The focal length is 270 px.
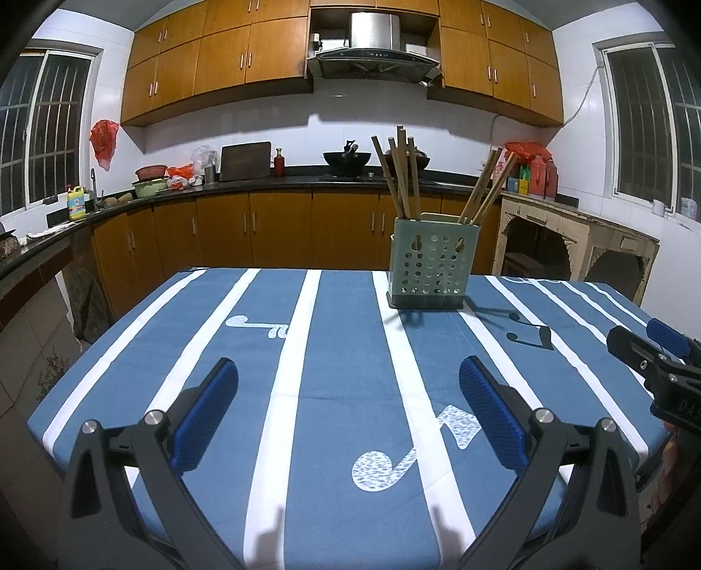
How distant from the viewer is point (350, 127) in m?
1.781

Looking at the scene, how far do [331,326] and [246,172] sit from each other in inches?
74.69

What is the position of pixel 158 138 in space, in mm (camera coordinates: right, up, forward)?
(-1734, 1341, 1705)

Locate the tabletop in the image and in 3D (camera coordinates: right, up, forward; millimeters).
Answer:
(333, 350), at (-20, -79, 322)

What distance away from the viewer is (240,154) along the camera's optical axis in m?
1.794

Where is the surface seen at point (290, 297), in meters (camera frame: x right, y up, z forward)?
(-0.100, -0.019, 0.448)

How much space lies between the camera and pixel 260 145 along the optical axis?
1.787m

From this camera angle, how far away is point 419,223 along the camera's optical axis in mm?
360

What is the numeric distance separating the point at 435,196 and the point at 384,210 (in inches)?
12.47

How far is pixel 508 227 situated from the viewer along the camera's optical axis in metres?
1.404

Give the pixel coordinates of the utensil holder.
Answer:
(429, 272)

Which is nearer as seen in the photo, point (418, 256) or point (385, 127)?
point (418, 256)

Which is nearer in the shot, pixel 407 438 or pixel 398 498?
pixel 398 498

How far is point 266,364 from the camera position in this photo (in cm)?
29.0

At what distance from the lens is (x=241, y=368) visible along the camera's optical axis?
279 mm

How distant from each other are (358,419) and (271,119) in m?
2.153

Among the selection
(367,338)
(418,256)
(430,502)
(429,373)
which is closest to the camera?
(430,502)

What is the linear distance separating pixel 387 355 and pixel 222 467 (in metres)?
0.222

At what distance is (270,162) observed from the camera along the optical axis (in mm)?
1846
